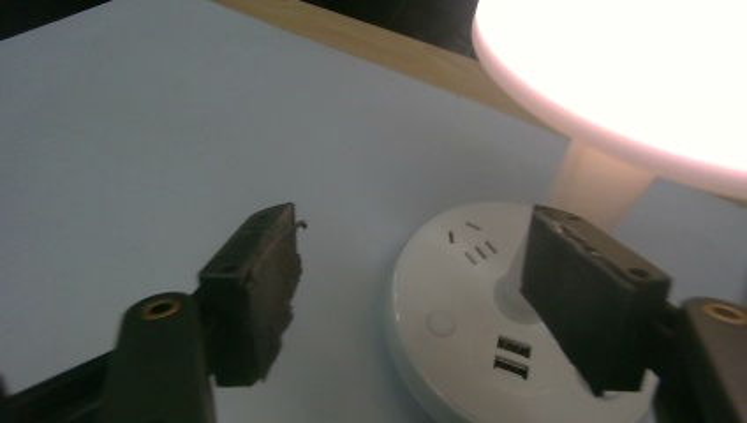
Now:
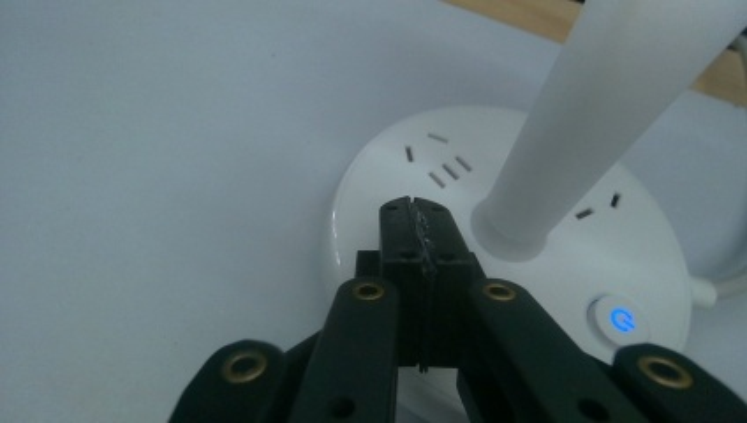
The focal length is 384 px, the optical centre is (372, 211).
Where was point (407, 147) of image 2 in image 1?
[450, 231]
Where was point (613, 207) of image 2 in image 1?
hidden
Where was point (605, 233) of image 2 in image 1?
hidden
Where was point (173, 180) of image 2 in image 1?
hidden
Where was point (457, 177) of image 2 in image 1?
[485, 257]
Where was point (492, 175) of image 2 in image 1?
[512, 257]
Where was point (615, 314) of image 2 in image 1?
hidden
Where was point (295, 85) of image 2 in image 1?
[365, 173]
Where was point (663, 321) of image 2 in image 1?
hidden
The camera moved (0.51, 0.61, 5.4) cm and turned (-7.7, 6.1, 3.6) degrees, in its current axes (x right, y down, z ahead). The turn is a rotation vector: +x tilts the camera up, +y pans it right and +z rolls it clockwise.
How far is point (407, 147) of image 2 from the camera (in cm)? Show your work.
Match in image 1: (450, 231)
Lens distortion: small
Without the rotation = (450, 231) rotated by (7.7, -6.1, -3.6) degrees = (408, 176)
Parallax in y = 176 - 147 = 29 px
Pixels from centre = 176 - 211 = -35 px
Depth = (focal length * move down - pixels from centre * move ahead) / parallax = (384 * 0.61 - (-35) * 5.4) / 29 = (234.24 - (-189)) / 29 = 423.24 / 29 = 14.6 cm
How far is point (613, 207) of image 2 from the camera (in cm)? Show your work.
Match in image 1: hidden, so can't triangulate
Depth: about 13.0 cm
